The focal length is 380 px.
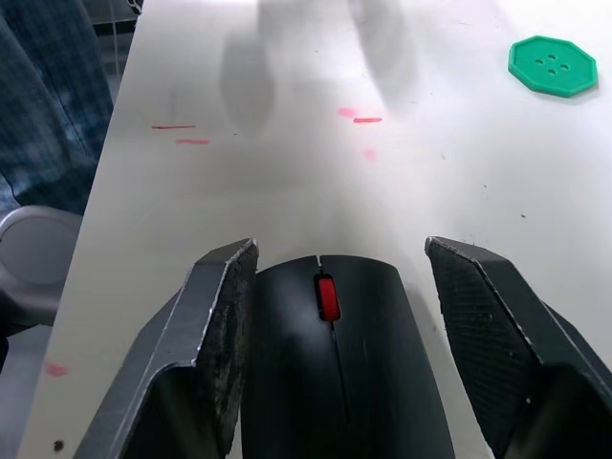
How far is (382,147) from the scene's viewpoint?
19.2 cm

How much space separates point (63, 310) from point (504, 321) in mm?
159

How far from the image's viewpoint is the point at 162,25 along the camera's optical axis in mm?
246

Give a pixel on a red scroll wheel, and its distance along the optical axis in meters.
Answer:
[327, 297], 0.115 meters

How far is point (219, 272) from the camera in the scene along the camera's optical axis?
0.074m

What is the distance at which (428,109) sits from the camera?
206 millimetres

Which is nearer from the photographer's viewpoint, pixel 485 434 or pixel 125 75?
pixel 485 434

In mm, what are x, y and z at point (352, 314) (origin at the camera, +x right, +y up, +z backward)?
(14, -28, -115)

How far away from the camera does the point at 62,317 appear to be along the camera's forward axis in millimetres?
149

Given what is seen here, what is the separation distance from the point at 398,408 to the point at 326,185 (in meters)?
0.105

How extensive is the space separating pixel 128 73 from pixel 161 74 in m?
0.021

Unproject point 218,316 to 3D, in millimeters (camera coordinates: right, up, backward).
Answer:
(-16, -17, -67)

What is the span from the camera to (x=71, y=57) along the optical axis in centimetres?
74.1

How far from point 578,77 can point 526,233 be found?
4.46 inches

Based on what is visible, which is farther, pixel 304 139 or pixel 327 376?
pixel 304 139

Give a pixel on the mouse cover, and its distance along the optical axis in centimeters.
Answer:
[335,383], 10.2 centimeters

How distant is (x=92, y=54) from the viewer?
77.1 cm

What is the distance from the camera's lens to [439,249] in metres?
0.103
